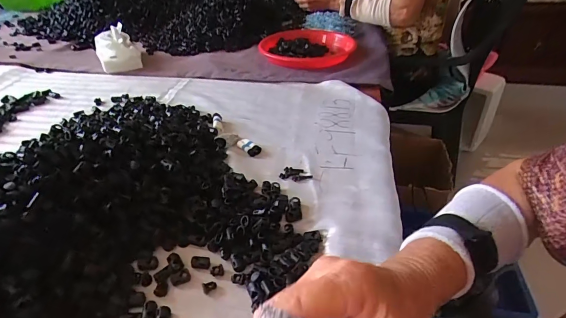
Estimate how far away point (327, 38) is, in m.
0.746
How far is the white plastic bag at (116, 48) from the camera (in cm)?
82.3
